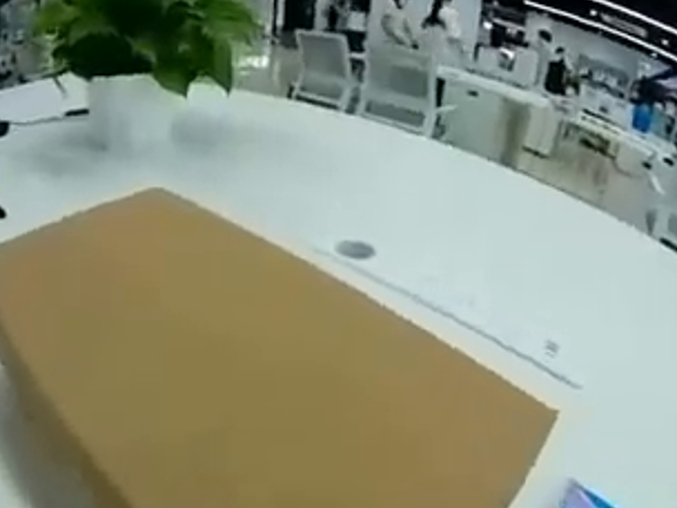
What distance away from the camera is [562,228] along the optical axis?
0.687m

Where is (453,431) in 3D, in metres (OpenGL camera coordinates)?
(0.045, -0.064, -0.165)

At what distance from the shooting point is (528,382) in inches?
13.63

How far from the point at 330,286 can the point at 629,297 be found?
1.590 ft

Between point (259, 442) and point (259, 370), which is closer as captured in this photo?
point (259, 442)

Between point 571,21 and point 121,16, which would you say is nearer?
point 121,16

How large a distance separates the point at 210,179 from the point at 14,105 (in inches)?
35.90

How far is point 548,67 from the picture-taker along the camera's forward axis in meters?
4.777

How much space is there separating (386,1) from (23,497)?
5864mm

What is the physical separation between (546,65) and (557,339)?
5.437 meters

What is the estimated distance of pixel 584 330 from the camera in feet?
1.416

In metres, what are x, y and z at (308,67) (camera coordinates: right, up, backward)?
(-0.155, 1.301, -3.107)

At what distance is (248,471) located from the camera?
0.135 m

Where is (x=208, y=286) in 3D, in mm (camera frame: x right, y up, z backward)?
(-63, -15, -222)

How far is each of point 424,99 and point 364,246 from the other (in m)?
2.484

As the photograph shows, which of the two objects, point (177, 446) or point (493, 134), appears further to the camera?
point (493, 134)

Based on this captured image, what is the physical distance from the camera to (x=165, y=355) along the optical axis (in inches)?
6.88

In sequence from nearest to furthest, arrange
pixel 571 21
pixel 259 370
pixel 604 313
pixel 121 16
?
pixel 259 370, pixel 604 313, pixel 121 16, pixel 571 21

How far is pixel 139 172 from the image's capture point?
1.984 feet

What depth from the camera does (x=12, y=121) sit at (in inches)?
34.88

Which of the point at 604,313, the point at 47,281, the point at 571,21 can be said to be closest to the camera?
the point at 47,281

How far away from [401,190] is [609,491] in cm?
49.2

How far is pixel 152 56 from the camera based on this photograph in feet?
1.865
